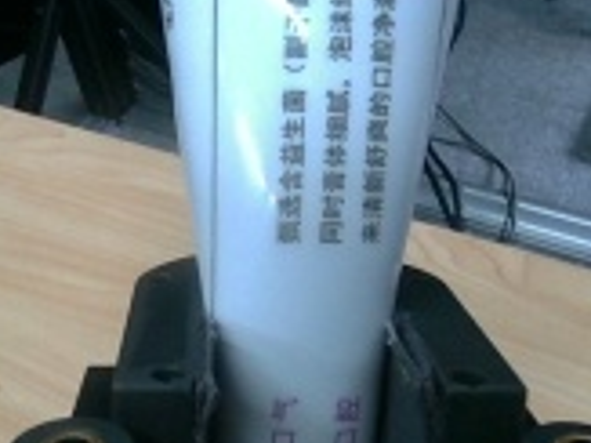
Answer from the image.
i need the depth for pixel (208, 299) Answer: 3.4 in
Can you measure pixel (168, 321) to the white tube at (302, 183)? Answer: 0.9 in
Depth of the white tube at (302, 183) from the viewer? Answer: 3.1 in
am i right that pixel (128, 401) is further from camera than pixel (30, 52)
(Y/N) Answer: N
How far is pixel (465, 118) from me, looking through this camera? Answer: 58.9 in
